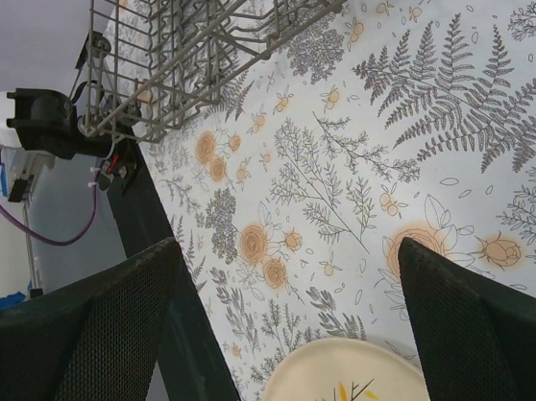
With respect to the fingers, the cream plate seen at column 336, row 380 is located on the right.
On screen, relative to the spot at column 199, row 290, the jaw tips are higher.
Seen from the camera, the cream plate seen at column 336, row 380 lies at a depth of 0.29 m.
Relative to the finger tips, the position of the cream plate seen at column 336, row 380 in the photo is lower.
